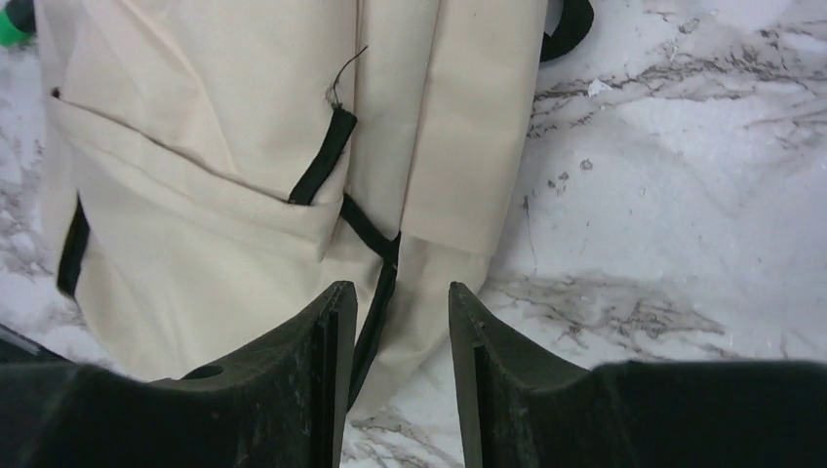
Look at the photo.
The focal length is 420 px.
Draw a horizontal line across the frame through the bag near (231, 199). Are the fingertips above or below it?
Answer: below
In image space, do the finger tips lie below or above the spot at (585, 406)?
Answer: above
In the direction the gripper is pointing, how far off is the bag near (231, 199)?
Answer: 6.5 cm
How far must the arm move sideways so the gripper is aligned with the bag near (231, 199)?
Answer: 8.5 cm left
